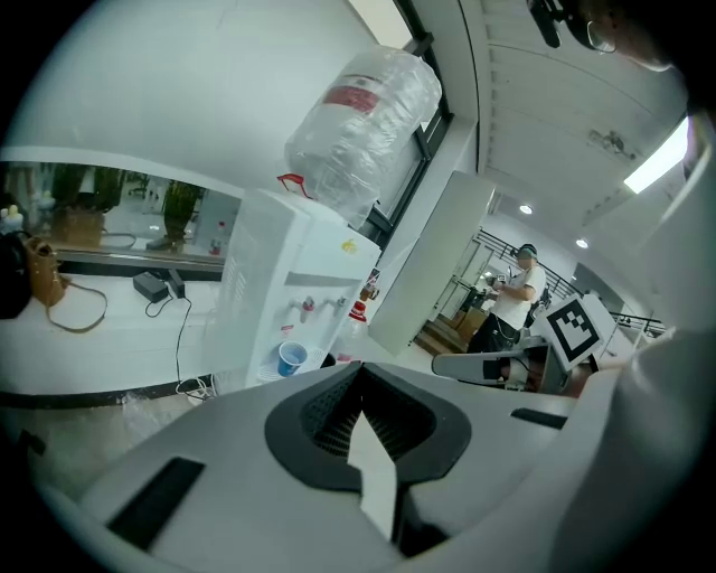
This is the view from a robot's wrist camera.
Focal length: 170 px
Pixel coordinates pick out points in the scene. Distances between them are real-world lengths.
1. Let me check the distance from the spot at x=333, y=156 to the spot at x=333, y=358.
0.90 m.
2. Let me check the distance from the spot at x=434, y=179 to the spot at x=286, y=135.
1.42 m.
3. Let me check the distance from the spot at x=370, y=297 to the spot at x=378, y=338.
0.50 m.
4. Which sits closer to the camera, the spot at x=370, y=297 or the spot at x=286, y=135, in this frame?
The spot at x=286, y=135.
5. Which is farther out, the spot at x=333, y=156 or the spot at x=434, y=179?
The spot at x=434, y=179.
